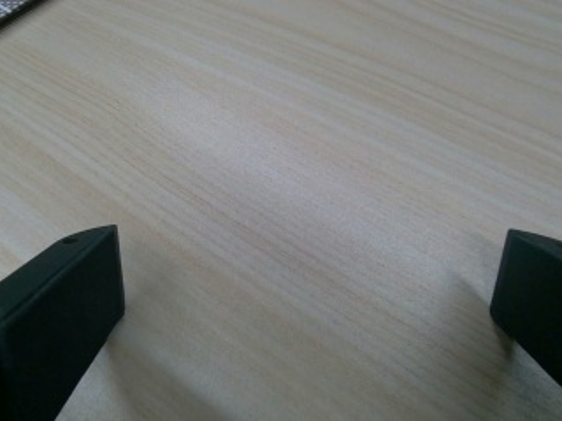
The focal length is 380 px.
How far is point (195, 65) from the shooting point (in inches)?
5.33

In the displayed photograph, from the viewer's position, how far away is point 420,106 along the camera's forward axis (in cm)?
13.0

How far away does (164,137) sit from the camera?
0.395 feet

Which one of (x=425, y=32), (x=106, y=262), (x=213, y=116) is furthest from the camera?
(x=425, y=32)

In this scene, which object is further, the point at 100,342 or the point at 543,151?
the point at 543,151

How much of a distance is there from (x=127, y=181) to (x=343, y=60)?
86 millimetres

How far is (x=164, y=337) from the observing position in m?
0.09

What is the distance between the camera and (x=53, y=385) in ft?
0.19

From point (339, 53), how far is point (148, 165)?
80 mm

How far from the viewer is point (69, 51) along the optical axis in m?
0.14

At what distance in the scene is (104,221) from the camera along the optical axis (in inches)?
4.20

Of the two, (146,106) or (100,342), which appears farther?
(146,106)

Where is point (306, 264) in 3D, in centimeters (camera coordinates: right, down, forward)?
(0.7, 1.4, 10.3)

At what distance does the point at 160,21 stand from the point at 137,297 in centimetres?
10.7

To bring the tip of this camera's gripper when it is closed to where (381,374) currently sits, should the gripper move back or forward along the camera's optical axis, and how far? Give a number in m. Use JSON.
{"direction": "back", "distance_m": 0.022}

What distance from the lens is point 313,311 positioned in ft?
0.32

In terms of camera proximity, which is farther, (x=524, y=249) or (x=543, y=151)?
(x=543, y=151)

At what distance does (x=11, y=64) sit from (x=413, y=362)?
16.3 centimetres

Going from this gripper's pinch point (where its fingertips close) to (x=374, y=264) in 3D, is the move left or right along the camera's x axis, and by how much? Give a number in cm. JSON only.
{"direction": "right", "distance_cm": 2.0}

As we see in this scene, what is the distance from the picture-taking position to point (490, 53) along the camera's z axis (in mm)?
142

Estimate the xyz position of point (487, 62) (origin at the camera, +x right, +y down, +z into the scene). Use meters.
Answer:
(0.075, -0.054, 0.140)

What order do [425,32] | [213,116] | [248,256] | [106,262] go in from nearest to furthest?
[106,262] < [248,256] < [213,116] < [425,32]

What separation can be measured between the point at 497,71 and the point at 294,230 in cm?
9.7

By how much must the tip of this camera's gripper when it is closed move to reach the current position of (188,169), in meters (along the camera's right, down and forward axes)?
(-0.033, -0.021, 0.003)

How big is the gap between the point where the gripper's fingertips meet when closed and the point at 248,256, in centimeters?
1.7

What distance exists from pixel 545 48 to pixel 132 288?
0.17 m

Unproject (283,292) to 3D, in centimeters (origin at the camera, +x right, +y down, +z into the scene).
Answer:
(0.1, 2.1, 9.9)
